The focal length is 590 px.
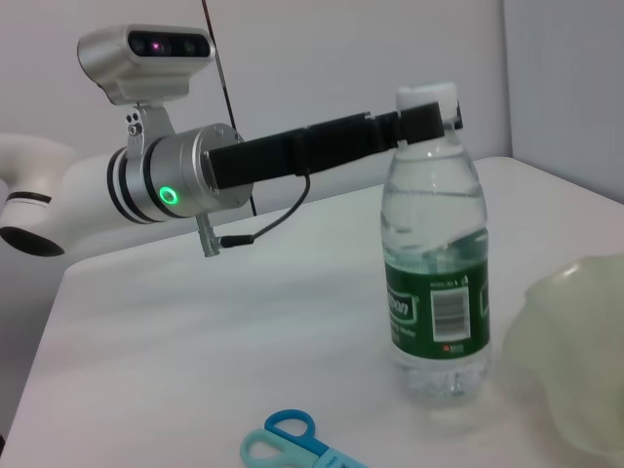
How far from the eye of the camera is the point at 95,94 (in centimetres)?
67.7

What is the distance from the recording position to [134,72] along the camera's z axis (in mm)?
348

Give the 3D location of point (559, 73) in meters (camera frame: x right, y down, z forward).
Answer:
(0.274, -0.184, 0.678)

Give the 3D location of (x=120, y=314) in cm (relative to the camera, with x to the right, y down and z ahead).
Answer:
(-19.5, 7.8, 58.5)

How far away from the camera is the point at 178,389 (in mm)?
453

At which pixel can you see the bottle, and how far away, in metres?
(438,292), 0.322 metres

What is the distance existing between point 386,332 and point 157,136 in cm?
23.4

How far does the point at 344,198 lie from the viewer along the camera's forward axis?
78.1 centimetres

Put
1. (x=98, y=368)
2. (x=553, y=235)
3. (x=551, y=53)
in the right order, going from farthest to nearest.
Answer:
1. (x=551, y=53)
2. (x=553, y=235)
3. (x=98, y=368)

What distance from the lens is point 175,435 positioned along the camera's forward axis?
40.6cm

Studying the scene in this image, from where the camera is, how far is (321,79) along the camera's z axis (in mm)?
739

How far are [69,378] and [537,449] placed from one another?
0.364 meters

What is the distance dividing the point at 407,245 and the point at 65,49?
1.661ft

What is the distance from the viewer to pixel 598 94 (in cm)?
62.5

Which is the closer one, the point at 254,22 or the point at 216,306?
the point at 216,306

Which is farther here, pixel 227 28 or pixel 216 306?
pixel 227 28

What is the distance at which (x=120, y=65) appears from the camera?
1.125ft

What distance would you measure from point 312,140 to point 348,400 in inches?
7.54
